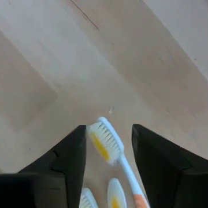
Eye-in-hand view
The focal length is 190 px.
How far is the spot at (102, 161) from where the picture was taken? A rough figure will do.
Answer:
around 0.15 m
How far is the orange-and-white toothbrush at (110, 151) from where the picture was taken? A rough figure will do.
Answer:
around 0.14 m
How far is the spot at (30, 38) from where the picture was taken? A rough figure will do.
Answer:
around 0.13 m
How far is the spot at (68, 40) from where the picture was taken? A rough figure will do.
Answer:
around 0.14 m
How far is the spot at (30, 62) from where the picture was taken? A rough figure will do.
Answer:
around 0.14 m
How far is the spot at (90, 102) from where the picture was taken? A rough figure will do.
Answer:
around 0.14 m
